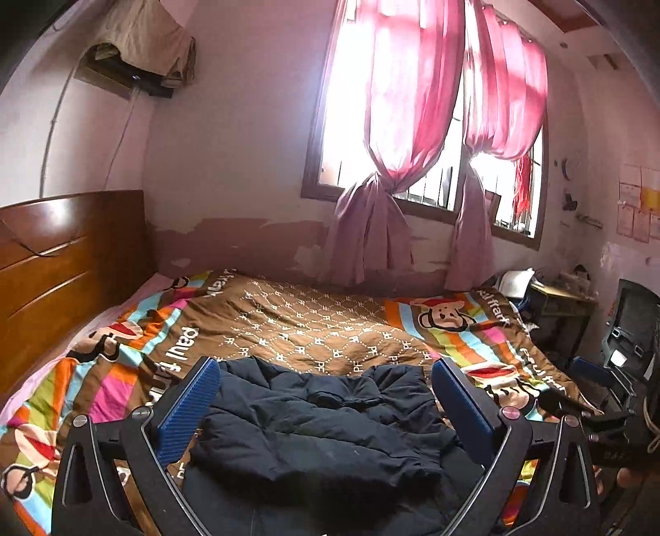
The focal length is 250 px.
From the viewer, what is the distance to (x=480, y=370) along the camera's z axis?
2.506 ft

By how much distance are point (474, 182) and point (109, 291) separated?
2105 millimetres

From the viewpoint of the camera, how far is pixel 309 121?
1.23 m

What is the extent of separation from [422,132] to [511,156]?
0.68m

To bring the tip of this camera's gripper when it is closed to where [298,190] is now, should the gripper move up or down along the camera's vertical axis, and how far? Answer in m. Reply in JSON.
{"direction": "up", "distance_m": 0.569}

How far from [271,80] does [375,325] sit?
4.832 ft

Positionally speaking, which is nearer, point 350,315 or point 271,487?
point 271,487

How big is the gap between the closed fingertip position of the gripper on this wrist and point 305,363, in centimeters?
55.1

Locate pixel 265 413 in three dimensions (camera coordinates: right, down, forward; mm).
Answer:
(-110, 231, 410)

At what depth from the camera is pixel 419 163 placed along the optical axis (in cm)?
129.5

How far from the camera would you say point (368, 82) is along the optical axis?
3.640 ft

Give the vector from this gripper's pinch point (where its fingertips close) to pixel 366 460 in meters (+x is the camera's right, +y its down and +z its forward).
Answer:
(0.064, 0.242, 0.201)

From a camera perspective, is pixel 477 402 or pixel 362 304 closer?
pixel 477 402

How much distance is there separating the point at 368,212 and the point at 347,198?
13.1cm

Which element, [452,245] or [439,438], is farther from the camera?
[452,245]

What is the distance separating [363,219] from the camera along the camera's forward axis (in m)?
1.29

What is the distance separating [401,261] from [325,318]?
63.2cm

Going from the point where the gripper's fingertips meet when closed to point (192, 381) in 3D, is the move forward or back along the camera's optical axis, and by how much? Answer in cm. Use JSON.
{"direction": "back", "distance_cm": 4.2}

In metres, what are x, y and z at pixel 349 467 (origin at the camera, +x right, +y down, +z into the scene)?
(0.034, 0.275, 0.313)

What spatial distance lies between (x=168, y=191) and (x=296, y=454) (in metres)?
1.54

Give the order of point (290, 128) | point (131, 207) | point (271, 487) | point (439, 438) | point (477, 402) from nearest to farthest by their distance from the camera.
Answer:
1. point (477, 402)
2. point (271, 487)
3. point (439, 438)
4. point (131, 207)
5. point (290, 128)

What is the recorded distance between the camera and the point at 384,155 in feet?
4.31

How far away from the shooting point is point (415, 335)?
0.99 meters

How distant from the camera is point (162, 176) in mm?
1206

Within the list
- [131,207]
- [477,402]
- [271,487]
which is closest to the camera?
[477,402]

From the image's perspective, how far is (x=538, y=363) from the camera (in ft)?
2.69

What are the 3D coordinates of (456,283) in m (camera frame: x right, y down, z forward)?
(0.794, -0.014, 1.408)
